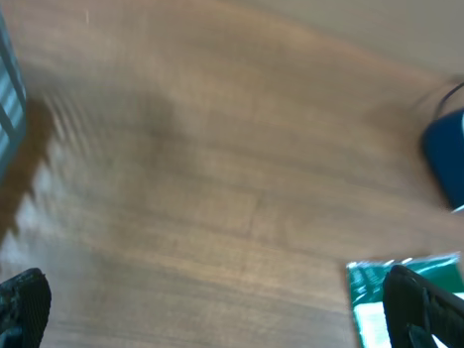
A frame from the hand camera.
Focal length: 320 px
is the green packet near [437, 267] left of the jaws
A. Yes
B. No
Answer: B.
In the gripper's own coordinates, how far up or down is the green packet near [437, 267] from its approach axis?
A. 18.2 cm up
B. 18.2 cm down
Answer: B.
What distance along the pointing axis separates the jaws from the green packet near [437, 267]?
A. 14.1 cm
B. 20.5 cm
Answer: B.
